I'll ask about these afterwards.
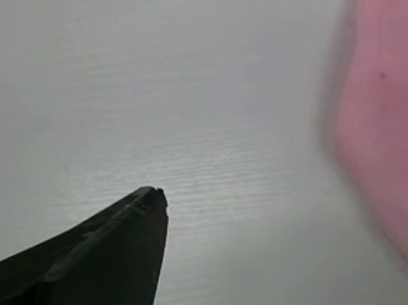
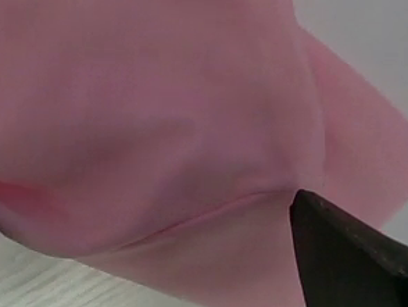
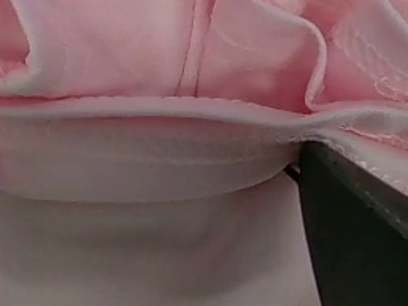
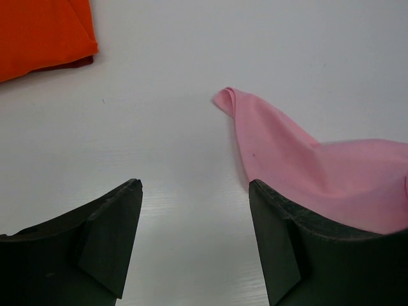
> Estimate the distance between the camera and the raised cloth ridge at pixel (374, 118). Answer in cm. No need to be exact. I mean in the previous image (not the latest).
14 cm
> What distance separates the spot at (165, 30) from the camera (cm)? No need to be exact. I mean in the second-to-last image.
14 cm
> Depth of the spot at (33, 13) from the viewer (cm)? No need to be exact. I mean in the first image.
34 cm
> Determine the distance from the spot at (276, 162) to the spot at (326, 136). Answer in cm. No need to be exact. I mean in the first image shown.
3 cm
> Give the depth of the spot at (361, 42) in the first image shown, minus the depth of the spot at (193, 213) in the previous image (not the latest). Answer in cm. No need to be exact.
16 cm
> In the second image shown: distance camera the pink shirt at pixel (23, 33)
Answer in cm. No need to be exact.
14 cm
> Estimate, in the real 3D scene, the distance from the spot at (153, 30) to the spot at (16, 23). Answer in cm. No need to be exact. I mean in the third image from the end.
4 cm
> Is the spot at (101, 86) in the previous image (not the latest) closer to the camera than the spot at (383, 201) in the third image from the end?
Yes
